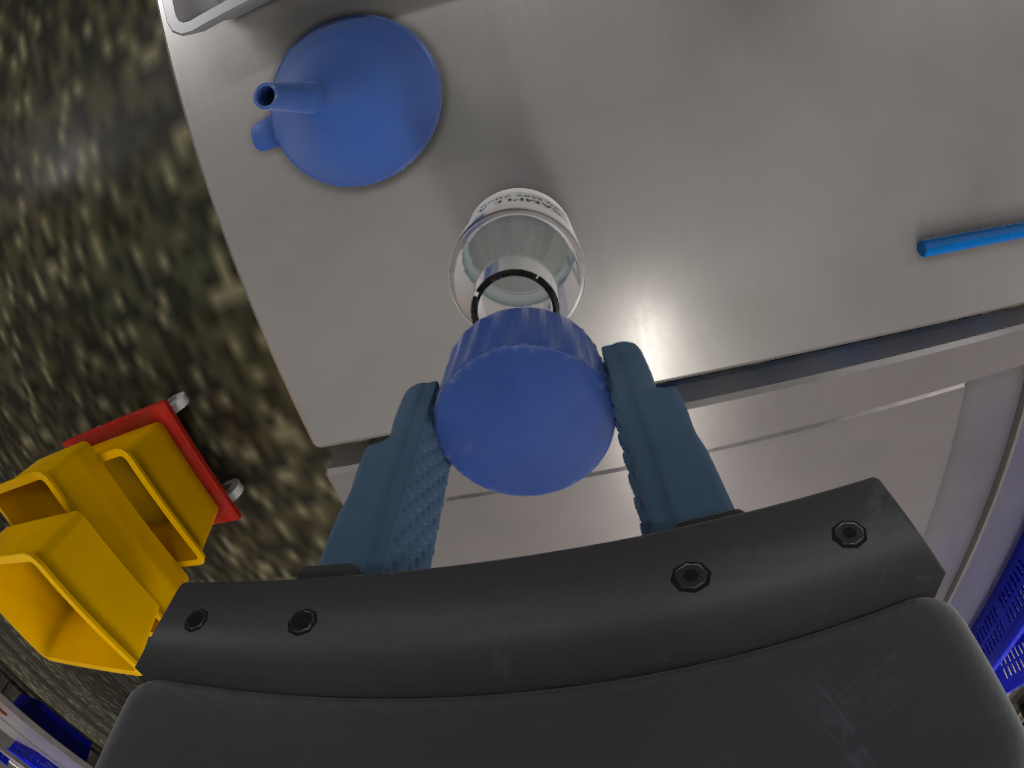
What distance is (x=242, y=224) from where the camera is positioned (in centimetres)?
33.1

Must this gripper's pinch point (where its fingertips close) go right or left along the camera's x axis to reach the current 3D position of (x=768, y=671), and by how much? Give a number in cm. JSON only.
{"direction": "right", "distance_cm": 2.1}

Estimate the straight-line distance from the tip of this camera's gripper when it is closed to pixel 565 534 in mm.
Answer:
337

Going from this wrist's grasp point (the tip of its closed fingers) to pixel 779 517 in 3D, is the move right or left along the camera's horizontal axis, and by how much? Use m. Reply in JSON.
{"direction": "right", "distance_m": 0.030}

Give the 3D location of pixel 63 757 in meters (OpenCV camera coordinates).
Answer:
(-2.335, 1.945, 1.509)

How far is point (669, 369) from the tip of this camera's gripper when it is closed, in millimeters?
252

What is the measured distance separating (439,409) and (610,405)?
43 millimetres

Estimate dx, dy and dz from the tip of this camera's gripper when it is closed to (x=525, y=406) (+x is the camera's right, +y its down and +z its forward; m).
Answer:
(-0.001, 0.003, -0.021)

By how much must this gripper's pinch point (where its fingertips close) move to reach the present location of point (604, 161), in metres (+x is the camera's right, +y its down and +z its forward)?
(0.055, -0.143, 0.157)

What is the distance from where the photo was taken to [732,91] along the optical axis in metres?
0.281

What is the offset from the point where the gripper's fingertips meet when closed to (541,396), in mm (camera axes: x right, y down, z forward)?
(3, 1, -22)

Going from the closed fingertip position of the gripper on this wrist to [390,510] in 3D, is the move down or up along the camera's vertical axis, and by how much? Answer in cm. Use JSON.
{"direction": "down", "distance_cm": 2.3}

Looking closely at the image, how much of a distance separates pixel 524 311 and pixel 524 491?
5.0cm

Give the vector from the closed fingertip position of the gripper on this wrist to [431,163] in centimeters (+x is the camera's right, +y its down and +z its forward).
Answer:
(-5.5, -14.3, 16.0)

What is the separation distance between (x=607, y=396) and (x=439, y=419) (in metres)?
0.043

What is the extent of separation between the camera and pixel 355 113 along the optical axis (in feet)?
0.815

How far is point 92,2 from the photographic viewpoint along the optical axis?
826 millimetres

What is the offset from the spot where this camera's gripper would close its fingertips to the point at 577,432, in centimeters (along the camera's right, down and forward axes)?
(1.3, 1.0, -1.8)

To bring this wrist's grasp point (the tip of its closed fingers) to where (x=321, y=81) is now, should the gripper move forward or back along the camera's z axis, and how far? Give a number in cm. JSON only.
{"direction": "forward", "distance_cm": 7.3}

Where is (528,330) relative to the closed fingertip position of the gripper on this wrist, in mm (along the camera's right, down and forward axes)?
(0, -16, -22)
